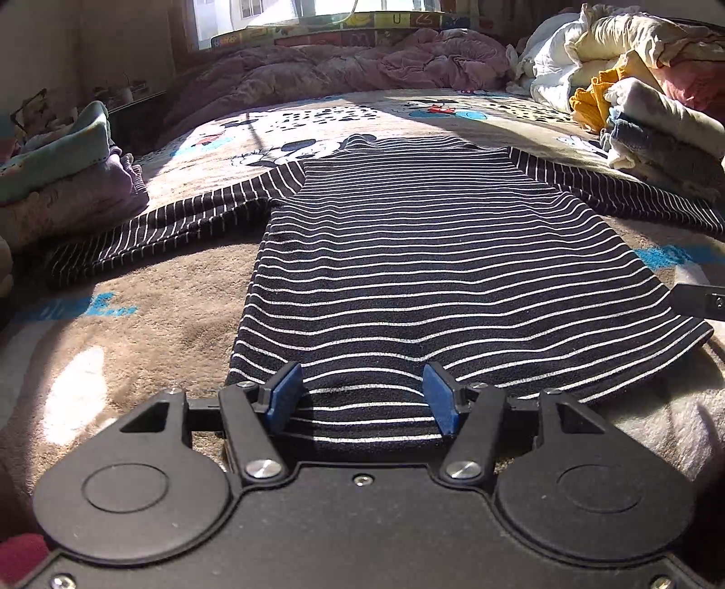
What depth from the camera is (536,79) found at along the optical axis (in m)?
0.97

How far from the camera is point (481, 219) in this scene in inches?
10.66

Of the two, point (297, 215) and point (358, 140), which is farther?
point (358, 140)

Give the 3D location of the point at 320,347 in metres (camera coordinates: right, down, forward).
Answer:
(-0.023, 0.029, 0.177)

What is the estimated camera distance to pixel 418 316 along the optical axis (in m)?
0.19

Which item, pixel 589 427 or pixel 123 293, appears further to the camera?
pixel 123 293

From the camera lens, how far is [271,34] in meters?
1.34

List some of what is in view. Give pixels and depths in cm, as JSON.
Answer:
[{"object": "pink quilt", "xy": [354, 68], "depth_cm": 125.5}, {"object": "Mickey Mouse blanket", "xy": [136, 354], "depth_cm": 18.5}]

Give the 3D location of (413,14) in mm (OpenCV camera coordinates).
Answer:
(258, -1452, 1325)

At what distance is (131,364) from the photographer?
17.8 centimetres

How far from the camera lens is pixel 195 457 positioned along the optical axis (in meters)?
0.06

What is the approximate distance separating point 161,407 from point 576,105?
2.885 ft

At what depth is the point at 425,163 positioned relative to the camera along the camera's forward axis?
14.95 inches

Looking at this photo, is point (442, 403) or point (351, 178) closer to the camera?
point (442, 403)

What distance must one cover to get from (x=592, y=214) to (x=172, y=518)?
1.101 feet

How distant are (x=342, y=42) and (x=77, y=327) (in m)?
1.80

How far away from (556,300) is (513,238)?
0.241 feet

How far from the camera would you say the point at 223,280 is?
240 millimetres
